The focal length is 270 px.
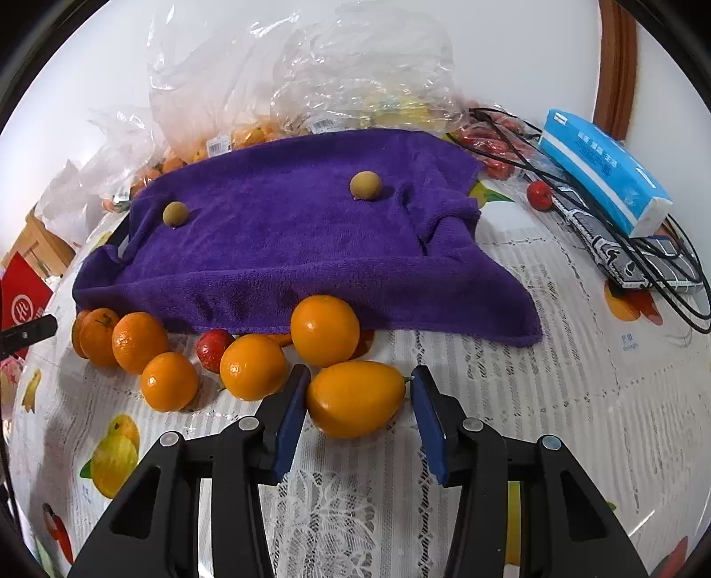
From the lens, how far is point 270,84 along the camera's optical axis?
0.775 ft

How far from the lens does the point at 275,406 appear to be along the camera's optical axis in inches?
3.38

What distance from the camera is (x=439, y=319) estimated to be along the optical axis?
13.6 cm

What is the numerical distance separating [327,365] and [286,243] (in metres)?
0.105

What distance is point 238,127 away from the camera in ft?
0.937

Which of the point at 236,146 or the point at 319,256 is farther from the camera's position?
the point at 236,146

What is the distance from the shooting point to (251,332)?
149 millimetres

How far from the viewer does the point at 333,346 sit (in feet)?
0.386

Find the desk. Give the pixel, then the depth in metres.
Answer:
[555, 400], 0.109 metres

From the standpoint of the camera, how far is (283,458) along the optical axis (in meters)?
0.071

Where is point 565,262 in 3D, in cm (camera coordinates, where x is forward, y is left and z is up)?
(15.9, -15.1, 3.0)

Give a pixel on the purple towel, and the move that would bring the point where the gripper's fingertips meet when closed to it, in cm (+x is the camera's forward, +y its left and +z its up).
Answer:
(284, 231), offset (6.8, 5.9, 9.0)

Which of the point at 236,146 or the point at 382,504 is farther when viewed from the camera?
the point at 236,146

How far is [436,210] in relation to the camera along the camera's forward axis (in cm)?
14.6

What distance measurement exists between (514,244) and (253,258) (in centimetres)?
19.0

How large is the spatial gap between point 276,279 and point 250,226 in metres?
0.108

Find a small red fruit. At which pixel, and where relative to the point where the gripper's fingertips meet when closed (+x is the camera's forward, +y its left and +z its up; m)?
[213, 349], offset (-0.005, 0.077, 0.013)

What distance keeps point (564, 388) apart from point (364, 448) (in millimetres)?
108

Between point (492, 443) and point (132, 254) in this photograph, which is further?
point (132, 254)

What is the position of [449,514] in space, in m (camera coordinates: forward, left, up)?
(0.087, -0.037, -0.090)
